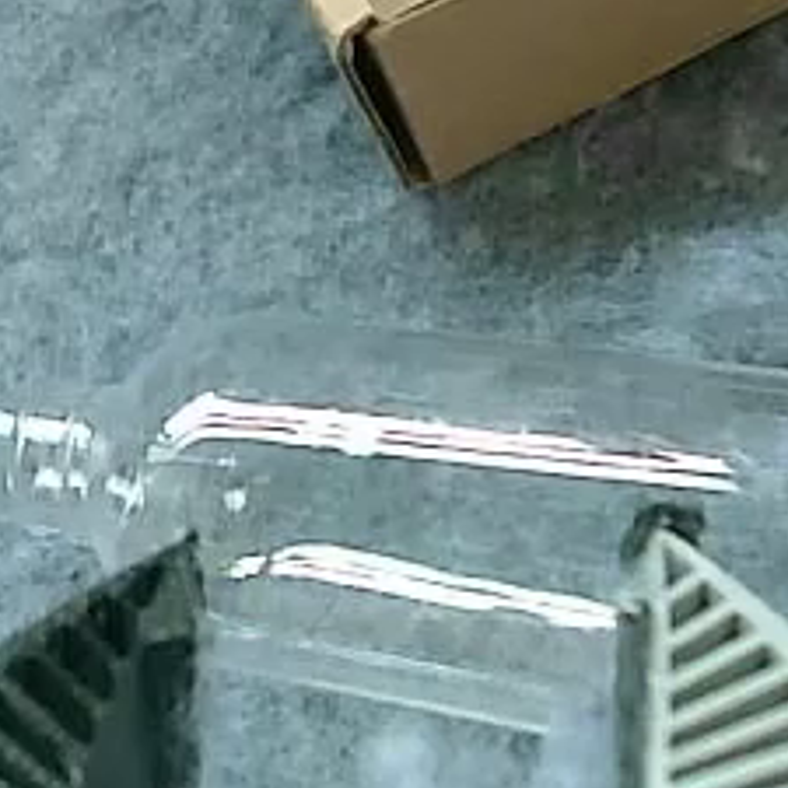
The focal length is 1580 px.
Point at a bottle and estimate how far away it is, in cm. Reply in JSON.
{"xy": [408, 502], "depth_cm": 19.8}
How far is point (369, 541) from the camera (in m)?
0.198
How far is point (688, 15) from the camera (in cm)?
19.0
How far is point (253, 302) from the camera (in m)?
0.213
